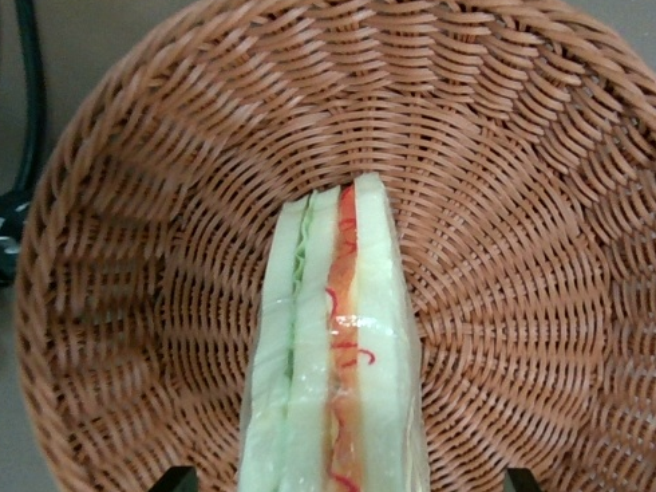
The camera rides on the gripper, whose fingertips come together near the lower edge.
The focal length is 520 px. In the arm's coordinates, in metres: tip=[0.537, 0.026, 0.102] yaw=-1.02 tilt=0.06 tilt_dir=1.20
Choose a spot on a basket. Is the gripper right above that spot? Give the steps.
Basket: pixel (589, 248)
Going straight down, the gripper lands at: (354, 475)
Offset right in the image ≈ 0.101 m
Offset up in the image ≈ 0.068 m
Image right, in the arm's axes = (cos(yaw), sin(yaw)) = (cos(-1.02), sin(-1.02)) = (0.523, -0.852)
Image up, in the arm's axes = (-sin(yaw), cos(yaw)) = (0.852, 0.523)
Move = offset right × image right + offset up × image up = 0.101 × (0.523, -0.852) + 0.068 × (0.852, 0.523) = (0.111, -0.050) m
Target = tip + move = (0.537, 0.026) + (0.111, -0.050) = (0.648, -0.024) m
Distance to move = √(0.111² + (-0.050)²) = 0.122 m
Lined up (within 0.02 m)? 0.122 ≥ 0.02, so no
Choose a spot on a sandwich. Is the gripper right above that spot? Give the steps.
Sandwich: pixel (330, 409)
Going straight down, the gripper lands at: (354, 475)
Offset right in the image ≈ -0.006 m
Offset up in the image ≈ 0.023 m
Image right, in the arm's axes = (cos(yaw), sin(yaw)) = (cos(-1.02), sin(-1.02)) = (0.523, -0.852)
Image up, in the arm's axes = (-sin(yaw), cos(yaw)) = (0.852, 0.523)
Move = offset right × image right + offset up × image up = -0.006 × (0.523, -0.852) + 0.023 × (0.852, 0.523) = (0.016, 0.017) m
Target = tip + move = (0.537, 0.026) + (0.016, 0.017) = (0.553, 0.043) m
Distance to move = √(0.016² + 0.017²) = 0.023 m
Lined up (within 0.02 m)? 0.023 ≥ 0.02, so no
